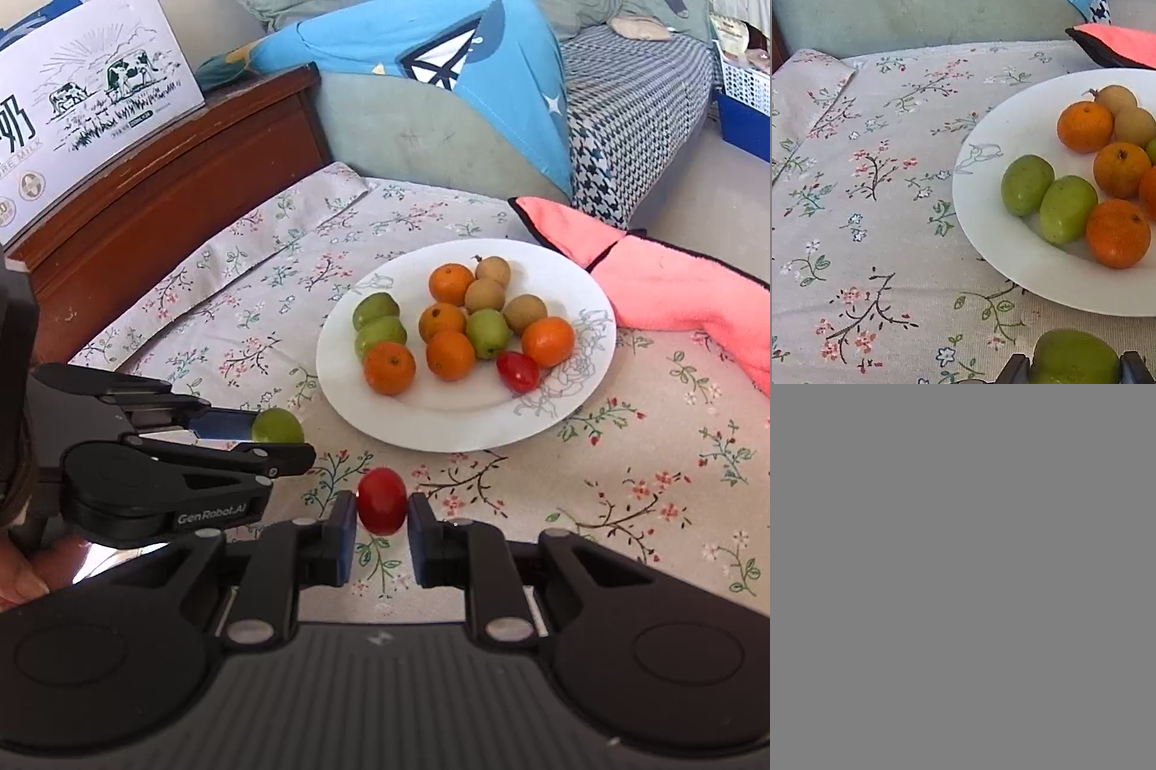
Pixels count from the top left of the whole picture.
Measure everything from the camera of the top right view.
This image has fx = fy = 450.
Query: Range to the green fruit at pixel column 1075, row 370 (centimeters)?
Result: That's 13.0 centimeters.
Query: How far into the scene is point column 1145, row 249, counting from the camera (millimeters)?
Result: I'd estimate 193 millimeters.
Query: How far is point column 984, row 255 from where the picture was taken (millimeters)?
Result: The depth is 218 millimeters.
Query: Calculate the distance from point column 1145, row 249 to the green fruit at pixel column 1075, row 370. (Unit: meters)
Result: Close to 0.085 meters.
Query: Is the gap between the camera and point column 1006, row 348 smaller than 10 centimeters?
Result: No
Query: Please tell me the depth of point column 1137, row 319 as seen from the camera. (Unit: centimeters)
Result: It's roughly 18.6 centimeters from the lens.
